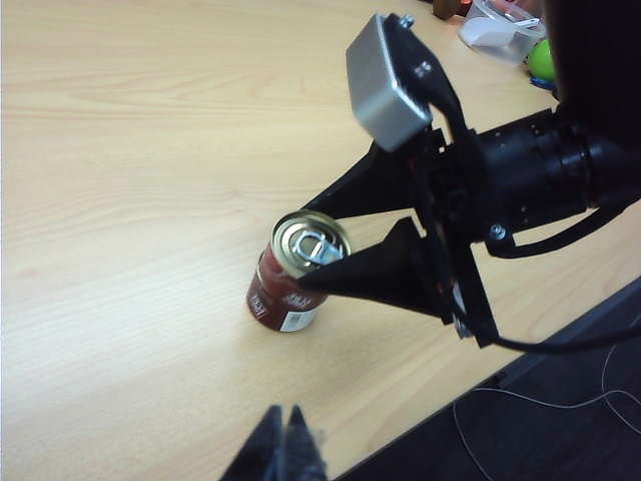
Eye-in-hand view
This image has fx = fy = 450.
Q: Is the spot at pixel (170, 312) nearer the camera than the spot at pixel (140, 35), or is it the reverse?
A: The spot at pixel (170, 312)
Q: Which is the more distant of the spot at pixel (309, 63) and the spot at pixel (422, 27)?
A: The spot at pixel (422, 27)
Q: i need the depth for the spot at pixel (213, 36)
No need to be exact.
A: 24 in
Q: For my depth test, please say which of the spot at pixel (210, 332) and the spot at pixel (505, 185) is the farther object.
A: The spot at pixel (210, 332)
